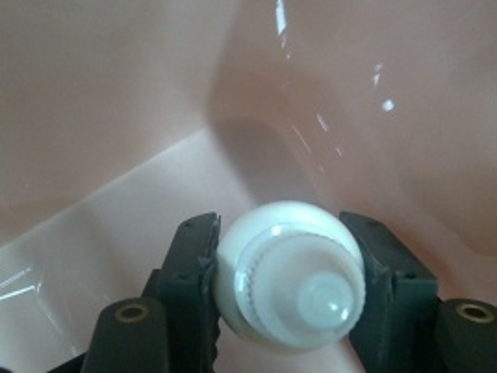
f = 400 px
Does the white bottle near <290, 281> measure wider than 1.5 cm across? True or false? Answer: true
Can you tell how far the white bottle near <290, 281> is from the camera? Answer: 7.4 cm
